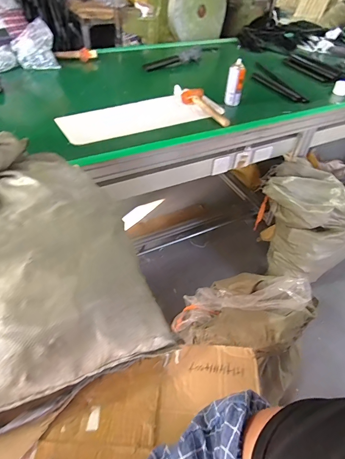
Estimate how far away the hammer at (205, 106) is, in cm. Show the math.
Edge pixels: (181, 93), (230, 123)
Real span across the line of sight ≈ 24.8 cm
Span in the image = √((230 − 181)² + (123 − 93)²) = 57 px
Focal length ≈ 310 px
Distance from the camera = focal length × real span ÷ span in the image = 310 × 24.8 ÷ 57 = 134.9 cm
